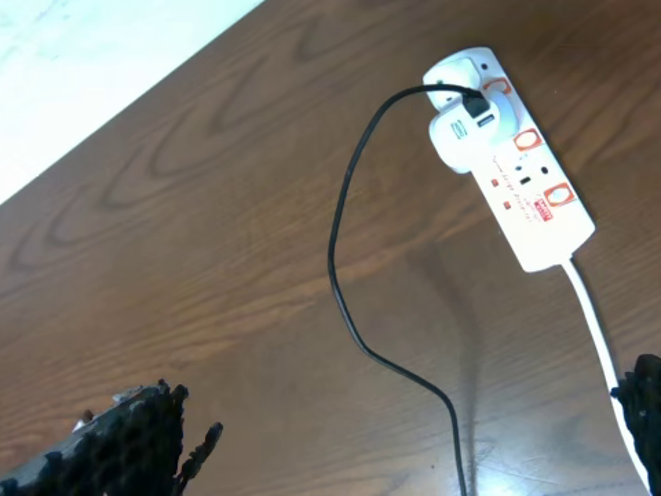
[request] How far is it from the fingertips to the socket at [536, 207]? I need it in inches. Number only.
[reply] 12.0
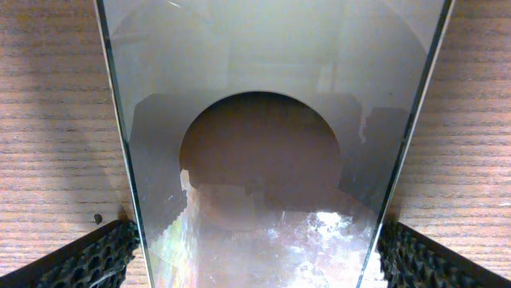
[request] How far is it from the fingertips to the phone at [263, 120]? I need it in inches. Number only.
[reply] 1.8
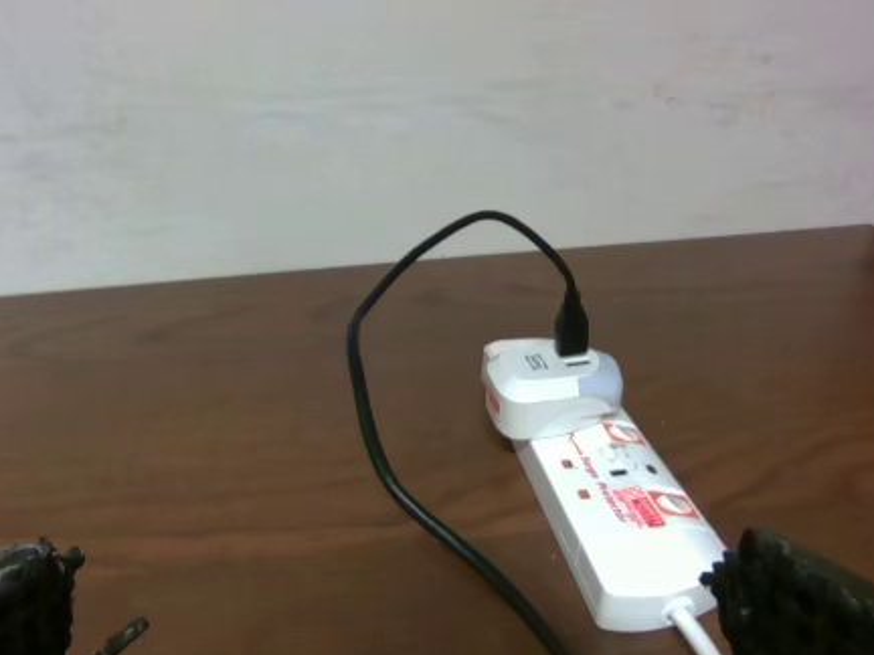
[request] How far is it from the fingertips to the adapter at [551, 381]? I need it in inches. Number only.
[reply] 10.4
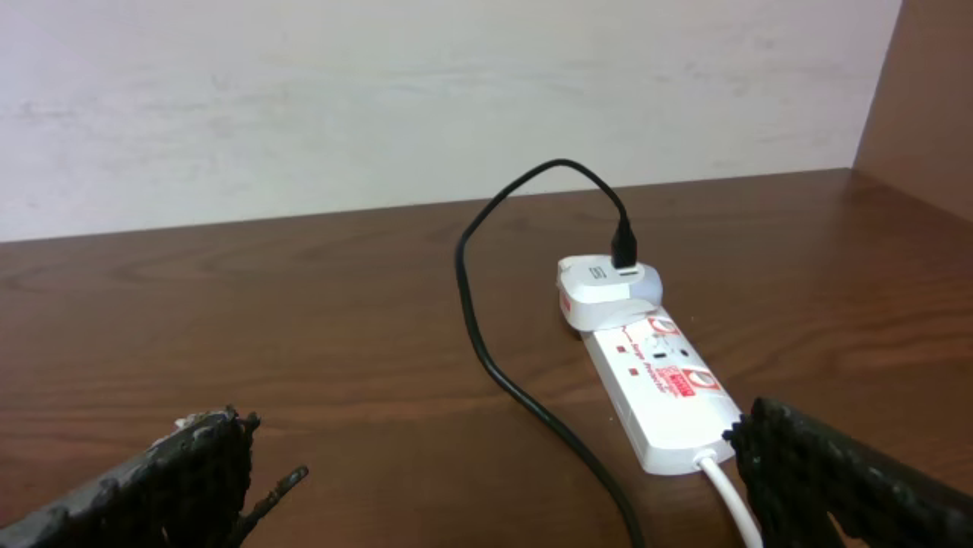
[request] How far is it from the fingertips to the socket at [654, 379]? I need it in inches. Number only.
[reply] 9.5
